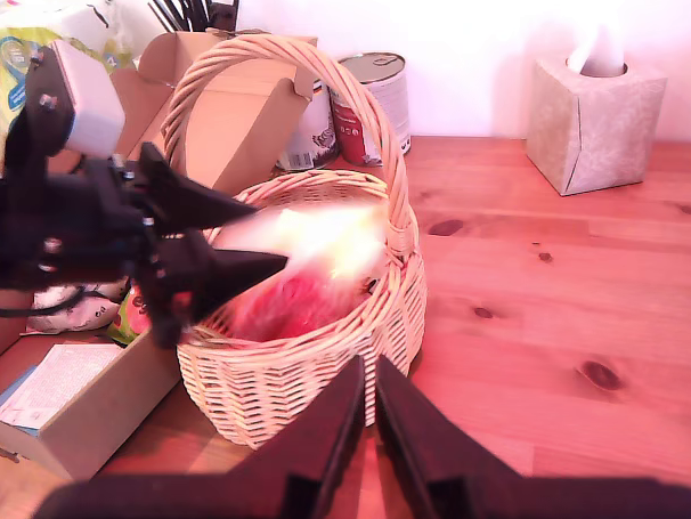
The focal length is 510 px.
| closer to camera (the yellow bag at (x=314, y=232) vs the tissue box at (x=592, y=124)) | yellow bag |
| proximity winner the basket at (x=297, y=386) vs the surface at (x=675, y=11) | basket at (x=297, y=386) |
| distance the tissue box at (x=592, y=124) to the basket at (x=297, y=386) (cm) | 41.4 |
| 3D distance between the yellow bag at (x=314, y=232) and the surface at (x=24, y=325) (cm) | 33.7 |
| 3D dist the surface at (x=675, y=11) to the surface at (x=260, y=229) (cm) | 51.5 |
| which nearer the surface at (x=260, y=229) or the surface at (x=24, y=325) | surface at (x=260, y=229) |
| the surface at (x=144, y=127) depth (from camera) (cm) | 63.3 |
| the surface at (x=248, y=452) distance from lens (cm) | 38.9 |
